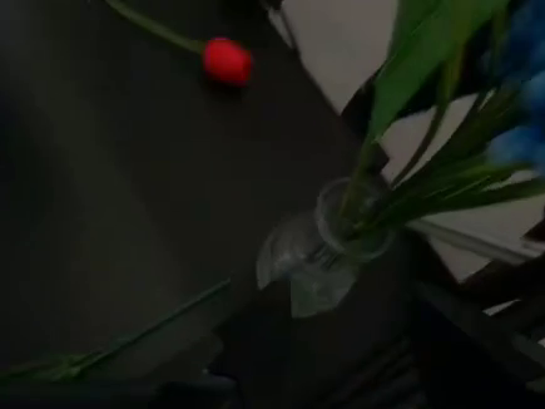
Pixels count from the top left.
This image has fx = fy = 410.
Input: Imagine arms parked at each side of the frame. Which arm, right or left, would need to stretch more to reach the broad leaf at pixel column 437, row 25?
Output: Left.
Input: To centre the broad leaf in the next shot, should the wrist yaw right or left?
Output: Right.
